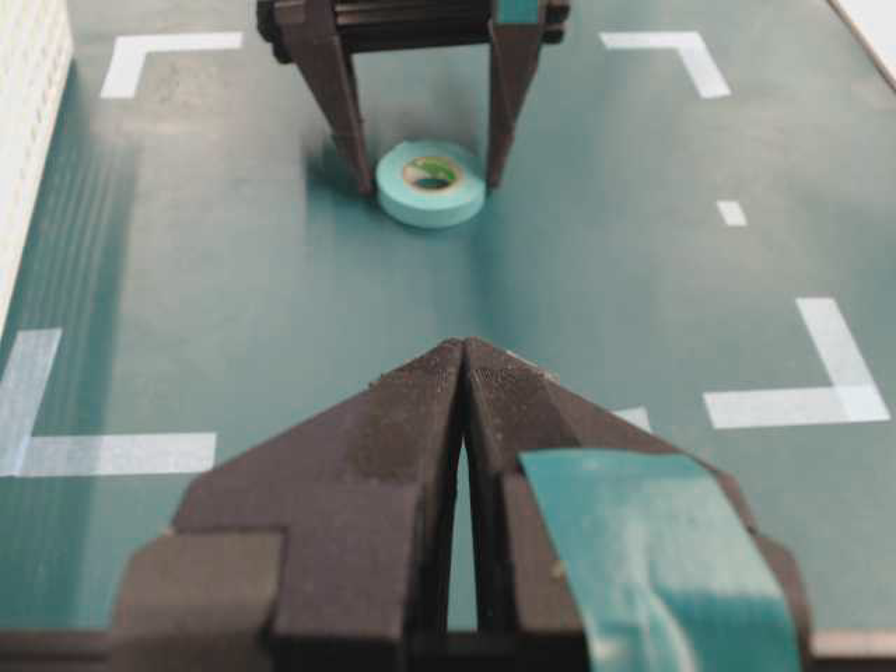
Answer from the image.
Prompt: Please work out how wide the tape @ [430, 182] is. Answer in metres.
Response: Looks like 0.050 m.

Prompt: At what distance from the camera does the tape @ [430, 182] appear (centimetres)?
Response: 43.0 cm from the camera.

